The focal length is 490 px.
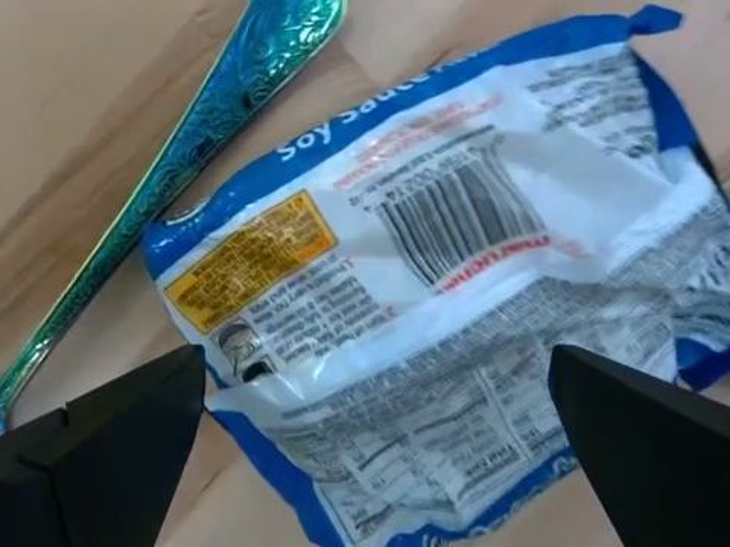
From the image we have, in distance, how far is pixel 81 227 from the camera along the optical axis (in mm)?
116

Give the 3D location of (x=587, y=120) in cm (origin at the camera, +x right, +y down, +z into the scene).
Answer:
(4.7, -3.2, 10.7)

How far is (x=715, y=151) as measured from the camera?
0.153 metres

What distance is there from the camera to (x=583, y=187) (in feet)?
0.350

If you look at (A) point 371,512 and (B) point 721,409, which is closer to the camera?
(B) point 721,409

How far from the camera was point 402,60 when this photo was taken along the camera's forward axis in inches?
4.91

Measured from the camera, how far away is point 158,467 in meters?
0.082

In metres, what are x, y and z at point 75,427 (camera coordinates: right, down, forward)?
(-0.040, 0.021, 0.065)

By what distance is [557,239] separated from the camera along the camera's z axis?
10.7cm

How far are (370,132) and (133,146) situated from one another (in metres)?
0.058

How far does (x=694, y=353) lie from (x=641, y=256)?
4.6 cm

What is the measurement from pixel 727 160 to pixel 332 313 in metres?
0.135

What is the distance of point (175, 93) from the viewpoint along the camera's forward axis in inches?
4.49

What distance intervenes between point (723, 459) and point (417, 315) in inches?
2.12

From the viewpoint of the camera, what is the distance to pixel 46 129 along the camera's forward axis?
0.109 m

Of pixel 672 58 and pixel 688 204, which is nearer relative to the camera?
pixel 688 204

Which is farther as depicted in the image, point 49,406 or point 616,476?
point 49,406
